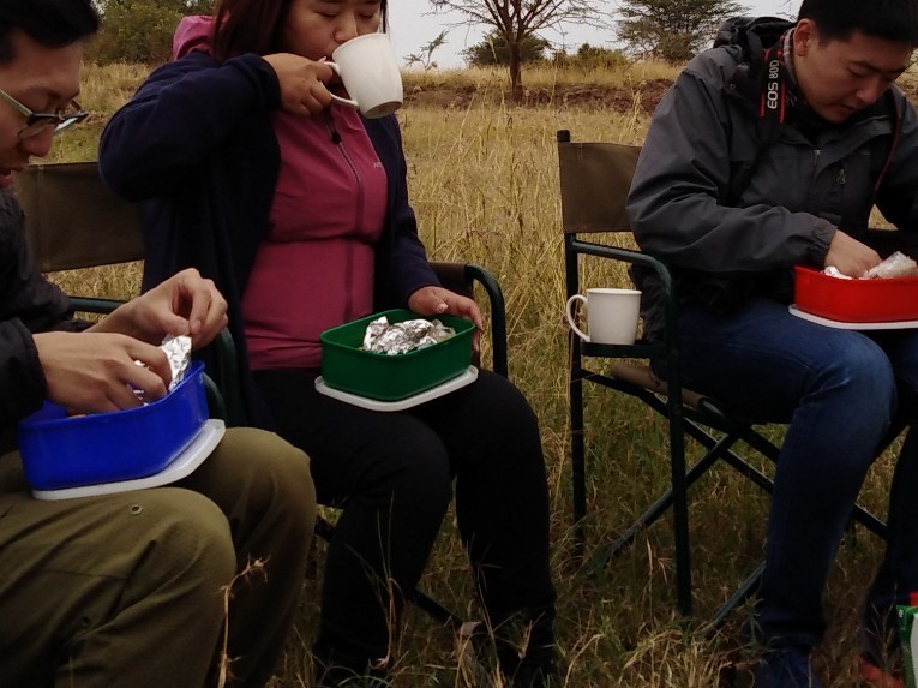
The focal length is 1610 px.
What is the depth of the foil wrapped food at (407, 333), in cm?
259.6
